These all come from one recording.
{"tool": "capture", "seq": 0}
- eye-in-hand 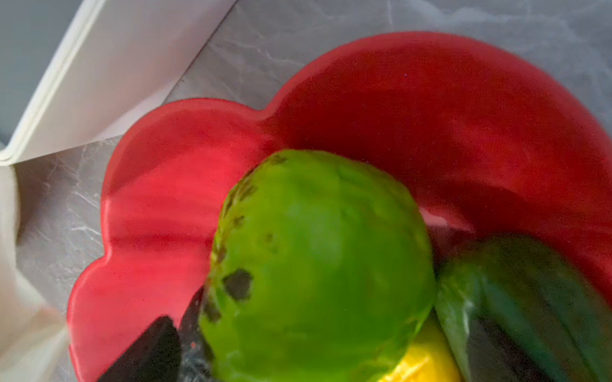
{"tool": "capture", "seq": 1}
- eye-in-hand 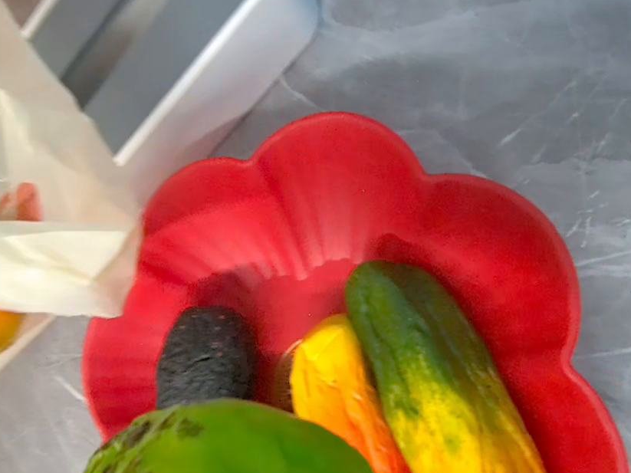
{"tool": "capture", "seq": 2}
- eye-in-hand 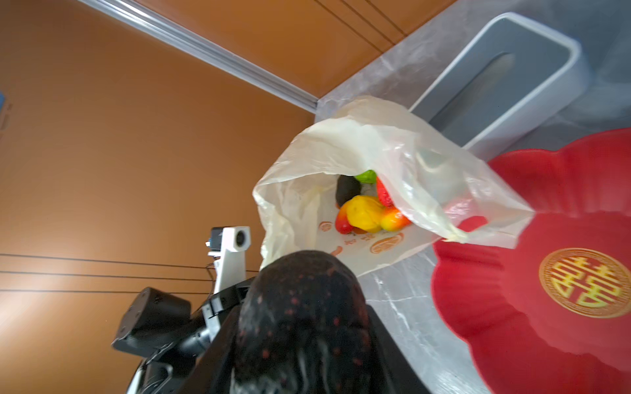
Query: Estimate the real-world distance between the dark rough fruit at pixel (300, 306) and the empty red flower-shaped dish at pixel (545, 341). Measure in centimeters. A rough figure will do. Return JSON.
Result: {"value_cm": 32}
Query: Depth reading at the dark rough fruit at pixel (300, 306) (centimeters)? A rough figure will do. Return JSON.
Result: {"value_cm": 7}
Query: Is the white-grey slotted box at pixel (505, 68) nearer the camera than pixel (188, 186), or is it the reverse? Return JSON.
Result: {"value": "white-grey slotted box at pixel (505, 68)"}
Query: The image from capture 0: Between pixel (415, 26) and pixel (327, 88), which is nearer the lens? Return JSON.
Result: {"value": "pixel (327, 88)"}
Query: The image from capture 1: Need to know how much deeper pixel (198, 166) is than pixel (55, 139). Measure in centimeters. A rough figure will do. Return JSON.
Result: {"value_cm": 6}
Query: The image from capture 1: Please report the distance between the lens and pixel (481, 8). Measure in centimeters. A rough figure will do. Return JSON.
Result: {"value_cm": 28}
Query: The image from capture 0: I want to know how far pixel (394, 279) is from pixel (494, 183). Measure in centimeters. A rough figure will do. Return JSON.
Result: {"value_cm": 5}
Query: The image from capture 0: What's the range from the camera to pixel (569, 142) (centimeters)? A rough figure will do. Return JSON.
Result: {"value_cm": 7}
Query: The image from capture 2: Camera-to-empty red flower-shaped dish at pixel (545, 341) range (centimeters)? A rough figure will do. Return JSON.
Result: {"value_cm": 23}
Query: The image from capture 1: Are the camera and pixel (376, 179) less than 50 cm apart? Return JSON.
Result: {"value": true}
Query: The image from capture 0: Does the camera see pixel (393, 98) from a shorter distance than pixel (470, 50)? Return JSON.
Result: {"value": false}
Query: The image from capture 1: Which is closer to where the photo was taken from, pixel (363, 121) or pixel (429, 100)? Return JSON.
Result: {"value": "pixel (363, 121)"}
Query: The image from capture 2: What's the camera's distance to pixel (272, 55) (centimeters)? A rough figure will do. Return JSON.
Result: {"value_cm": 69}
